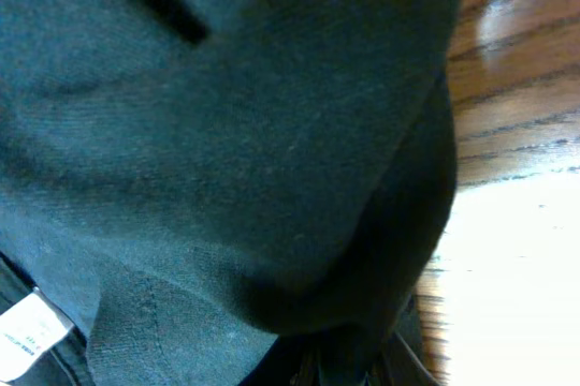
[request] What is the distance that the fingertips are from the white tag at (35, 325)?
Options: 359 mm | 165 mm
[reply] 165 mm
